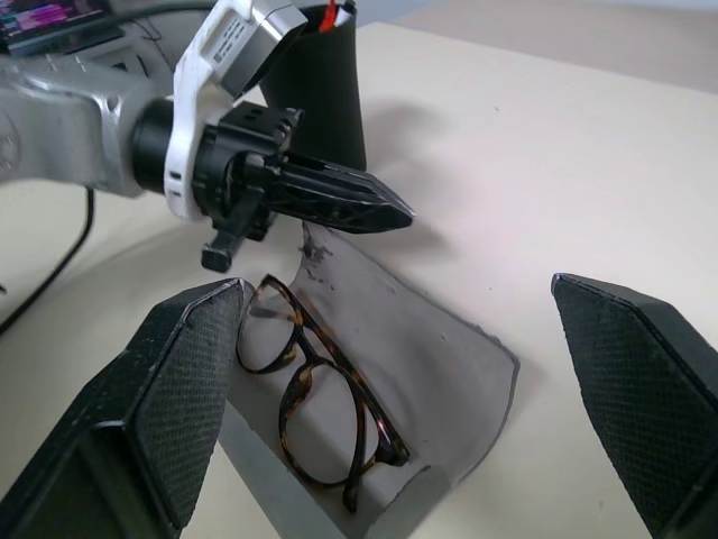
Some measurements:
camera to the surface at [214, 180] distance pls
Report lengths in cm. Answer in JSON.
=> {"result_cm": 20.7}
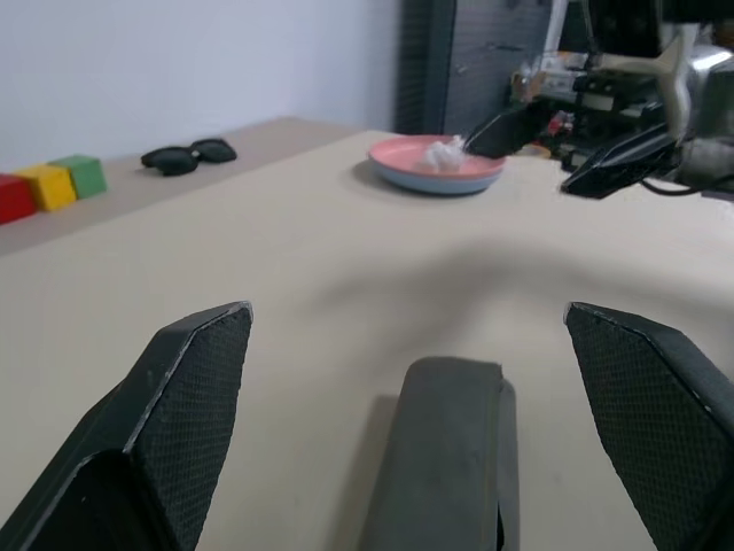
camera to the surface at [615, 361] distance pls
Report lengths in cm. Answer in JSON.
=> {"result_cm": 8.3}
